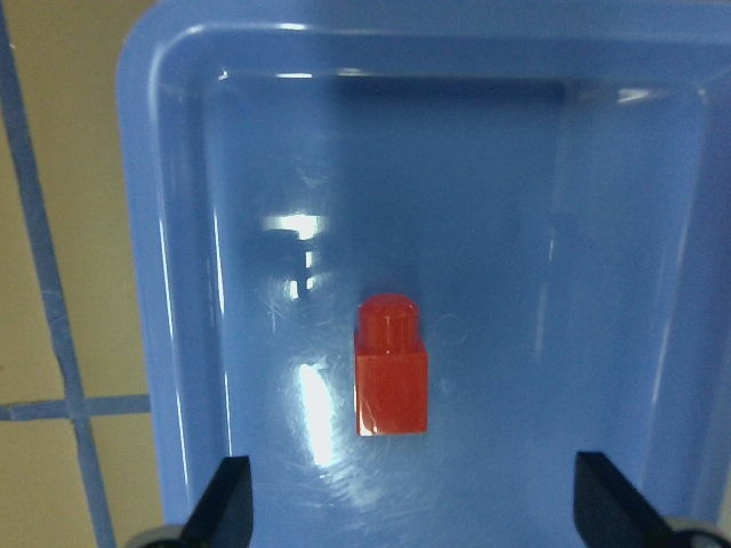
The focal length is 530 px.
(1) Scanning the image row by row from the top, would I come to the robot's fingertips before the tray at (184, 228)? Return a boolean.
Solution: false
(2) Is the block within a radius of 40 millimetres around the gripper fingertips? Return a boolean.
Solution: false
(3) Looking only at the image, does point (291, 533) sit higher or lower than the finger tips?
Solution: lower
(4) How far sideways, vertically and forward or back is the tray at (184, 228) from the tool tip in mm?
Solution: 92 millimetres to the left, 70 millimetres up and 75 millimetres forward
